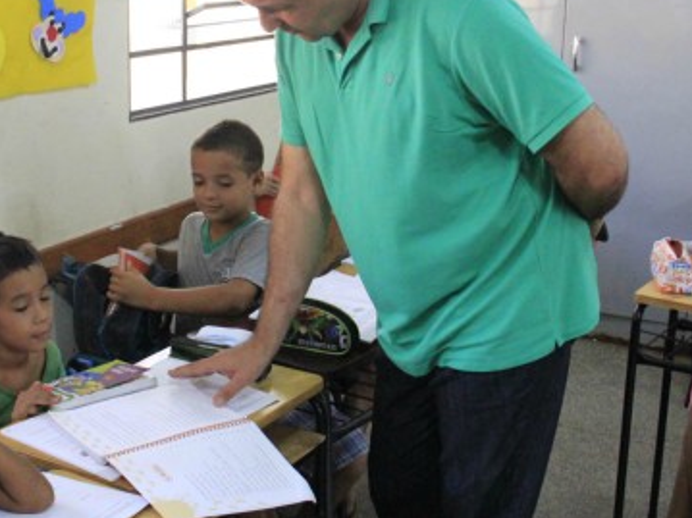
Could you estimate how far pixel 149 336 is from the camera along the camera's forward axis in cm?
291

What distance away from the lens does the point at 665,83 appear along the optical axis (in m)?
4.63

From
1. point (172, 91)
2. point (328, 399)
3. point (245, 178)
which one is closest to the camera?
point (328, 399)

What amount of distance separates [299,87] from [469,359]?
56 centimetres

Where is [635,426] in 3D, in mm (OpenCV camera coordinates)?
(959, 558, 4044)

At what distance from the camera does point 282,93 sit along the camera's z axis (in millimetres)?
2190

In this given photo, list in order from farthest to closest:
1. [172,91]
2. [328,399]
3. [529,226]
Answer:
[172,91] → [328,399] → [529,226]

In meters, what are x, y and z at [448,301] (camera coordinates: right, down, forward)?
(0.17, 0.07, 2.04)

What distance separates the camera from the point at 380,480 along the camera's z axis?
226 centimetres

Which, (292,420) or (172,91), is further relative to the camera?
(172,91)

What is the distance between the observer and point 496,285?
6.56 feet

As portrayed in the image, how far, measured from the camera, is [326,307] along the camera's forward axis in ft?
7.89

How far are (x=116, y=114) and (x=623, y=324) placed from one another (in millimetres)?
2387

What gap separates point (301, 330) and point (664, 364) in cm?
105

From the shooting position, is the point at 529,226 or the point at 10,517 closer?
the point at 10,517

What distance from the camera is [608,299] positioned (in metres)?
4.89

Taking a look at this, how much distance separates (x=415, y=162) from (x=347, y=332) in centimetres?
56

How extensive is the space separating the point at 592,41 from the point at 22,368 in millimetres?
3025

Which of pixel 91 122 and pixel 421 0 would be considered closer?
pixel 421 0

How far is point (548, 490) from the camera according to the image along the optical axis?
3531mm

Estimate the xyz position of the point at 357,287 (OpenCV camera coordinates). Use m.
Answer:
(0.03, 0.07, 2.79)

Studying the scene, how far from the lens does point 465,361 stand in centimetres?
203

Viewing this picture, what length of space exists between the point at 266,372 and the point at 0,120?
1142 millimetres
